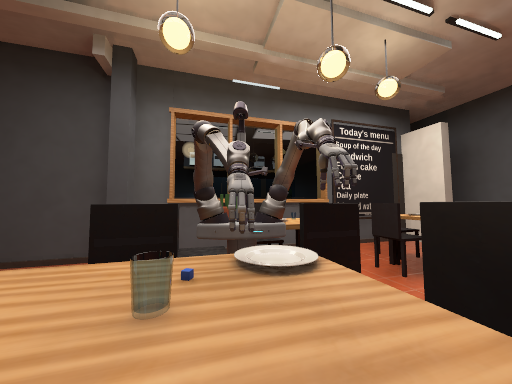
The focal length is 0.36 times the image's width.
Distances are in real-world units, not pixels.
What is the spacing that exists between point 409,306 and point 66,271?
0.788m

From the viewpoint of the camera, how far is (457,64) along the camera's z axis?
143.17 inches

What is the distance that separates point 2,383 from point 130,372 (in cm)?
11.9

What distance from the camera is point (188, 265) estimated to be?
1.904ft

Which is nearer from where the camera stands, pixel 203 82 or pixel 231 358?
pixel 231 358

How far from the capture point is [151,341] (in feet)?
0.849

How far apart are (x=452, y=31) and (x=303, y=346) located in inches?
182.81

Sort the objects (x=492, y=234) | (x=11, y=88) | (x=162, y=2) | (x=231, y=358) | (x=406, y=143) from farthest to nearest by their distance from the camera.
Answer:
(x=406, y=143), (x=11, y=88), (x=162, y=2), (x=492, y=234), (x=231, y=358)

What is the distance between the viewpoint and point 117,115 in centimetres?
310.2

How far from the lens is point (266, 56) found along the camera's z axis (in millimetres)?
3145

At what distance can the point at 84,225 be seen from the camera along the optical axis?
10.604 ft

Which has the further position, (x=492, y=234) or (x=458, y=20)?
(x=458, y=20)

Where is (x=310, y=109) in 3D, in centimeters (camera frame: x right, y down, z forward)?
(123.2, -186.5, 454.5)

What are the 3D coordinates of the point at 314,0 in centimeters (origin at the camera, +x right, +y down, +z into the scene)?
(70.9, -232.2, 243.8)

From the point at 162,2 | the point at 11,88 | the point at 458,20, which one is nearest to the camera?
the point at 162,2

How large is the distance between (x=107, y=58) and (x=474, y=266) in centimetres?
427.0

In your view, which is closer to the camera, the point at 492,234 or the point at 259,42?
the point at 492,234

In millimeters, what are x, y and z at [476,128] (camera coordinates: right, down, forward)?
(5282, -1521, 4818)

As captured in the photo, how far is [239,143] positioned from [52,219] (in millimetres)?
4009

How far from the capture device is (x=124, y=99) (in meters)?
3.142

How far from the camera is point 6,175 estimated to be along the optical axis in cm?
299.9

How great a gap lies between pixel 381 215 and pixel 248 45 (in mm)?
3134

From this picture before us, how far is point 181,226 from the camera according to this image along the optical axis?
363.8 cm
